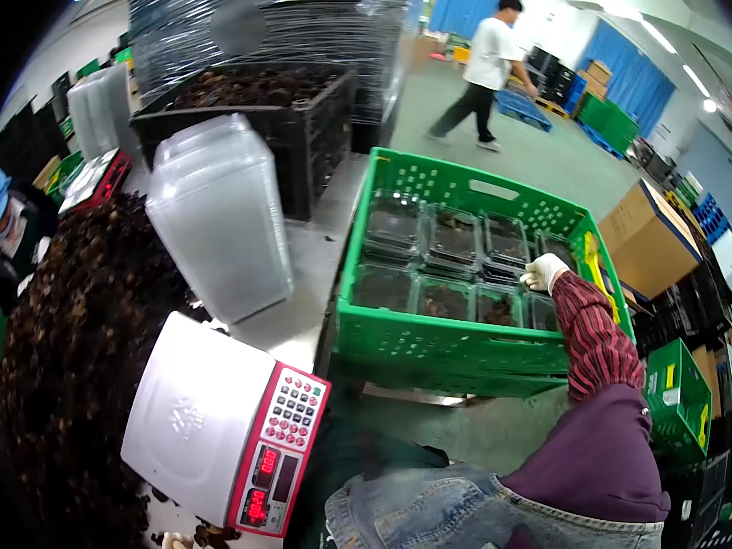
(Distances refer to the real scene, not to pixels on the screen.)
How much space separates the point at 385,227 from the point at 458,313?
0.795ft

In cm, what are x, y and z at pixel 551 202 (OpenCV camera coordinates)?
(49.1, -20.2, 61.7)

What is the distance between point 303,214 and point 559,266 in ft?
1.836

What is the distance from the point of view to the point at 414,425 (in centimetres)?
114.1

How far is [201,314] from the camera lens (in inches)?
20.64

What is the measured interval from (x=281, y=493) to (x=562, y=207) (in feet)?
2.961

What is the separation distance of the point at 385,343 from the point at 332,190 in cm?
48.6

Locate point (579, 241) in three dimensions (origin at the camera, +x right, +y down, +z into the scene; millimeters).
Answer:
(601, -103, 627)

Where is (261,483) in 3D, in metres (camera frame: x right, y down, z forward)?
(-0.169, 0.310, 0.318)

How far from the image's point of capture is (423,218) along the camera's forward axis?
2.011 ft

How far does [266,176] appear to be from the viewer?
1.106ft

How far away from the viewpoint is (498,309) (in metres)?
0.592

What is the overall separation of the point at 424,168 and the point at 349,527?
2.195 feet

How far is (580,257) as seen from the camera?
614 mm

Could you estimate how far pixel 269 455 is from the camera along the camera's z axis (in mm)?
346

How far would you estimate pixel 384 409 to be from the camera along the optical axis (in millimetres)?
1191

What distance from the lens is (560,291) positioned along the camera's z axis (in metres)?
0.393

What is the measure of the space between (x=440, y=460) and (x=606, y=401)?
1.044 ft
